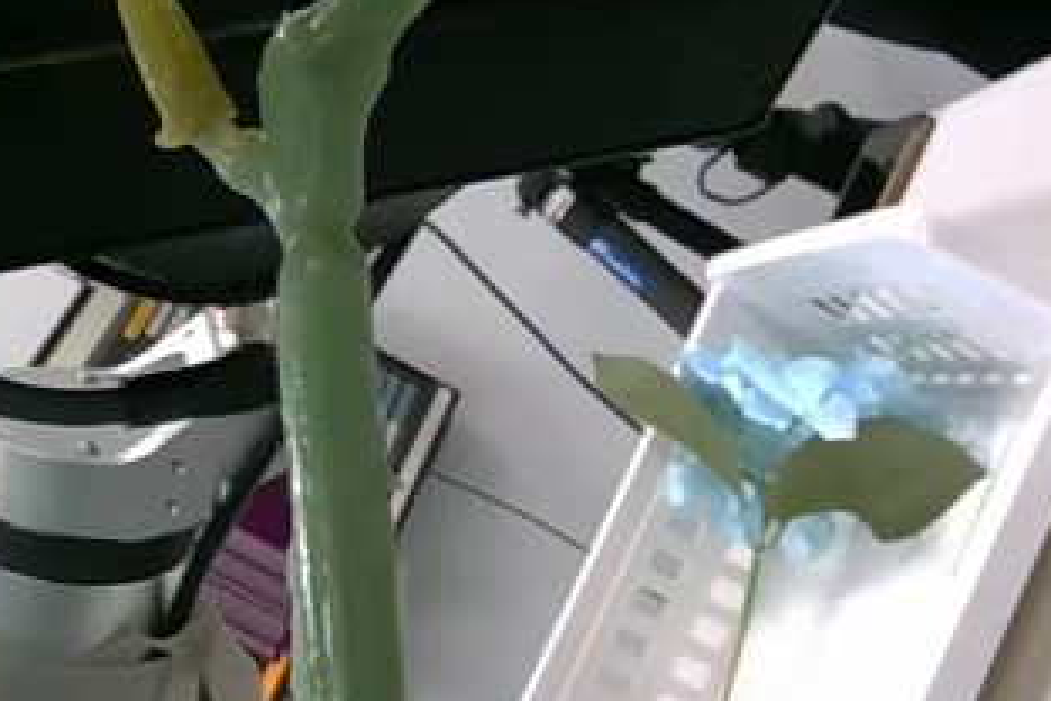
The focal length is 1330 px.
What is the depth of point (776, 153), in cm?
109.0
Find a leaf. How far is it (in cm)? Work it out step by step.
Location: (890, 476)
Edges: (784, 463), (964, 491)
Apparent span = sqrt((964 - 784)**2 + (491 - 463)**2) = 182 px
True span ~ 8.5 cm
Distance from the camera = focal length * true span / apparent span = 1330 * 8.5 / 182 = 62.1 cm
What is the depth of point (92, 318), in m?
2.14
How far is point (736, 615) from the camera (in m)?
0.78
